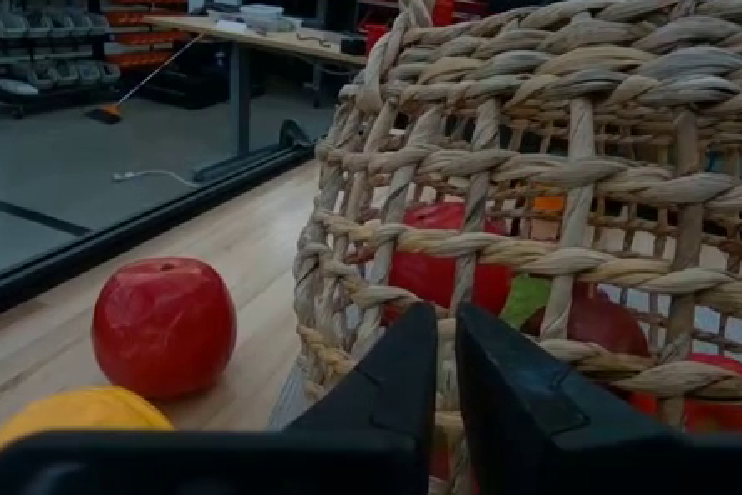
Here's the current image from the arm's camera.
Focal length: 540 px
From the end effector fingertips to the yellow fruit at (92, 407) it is 173 mm.
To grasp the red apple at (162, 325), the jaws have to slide left.
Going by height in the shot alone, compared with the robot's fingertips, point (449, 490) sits lower.
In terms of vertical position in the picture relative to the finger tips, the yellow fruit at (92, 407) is further down.
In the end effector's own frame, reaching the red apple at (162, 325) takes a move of 145 mm left, 95 mm down and 170 mm forward.
